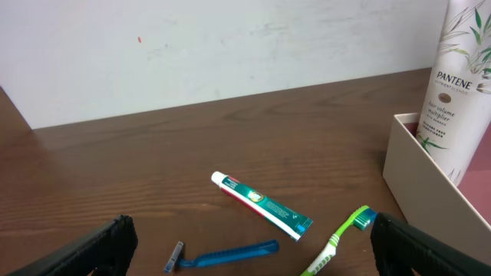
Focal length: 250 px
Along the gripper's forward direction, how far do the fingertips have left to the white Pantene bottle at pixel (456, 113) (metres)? Approx. 0.130 m
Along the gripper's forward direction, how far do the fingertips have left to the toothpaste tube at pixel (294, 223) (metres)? Approx. 0.135 m
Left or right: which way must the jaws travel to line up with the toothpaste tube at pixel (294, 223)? Right
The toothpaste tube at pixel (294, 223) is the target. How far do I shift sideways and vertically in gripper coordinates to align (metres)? Right: 0.052 m, then down: 0.133 m
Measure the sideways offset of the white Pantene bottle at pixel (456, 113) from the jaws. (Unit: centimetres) Right: 18.0 cm
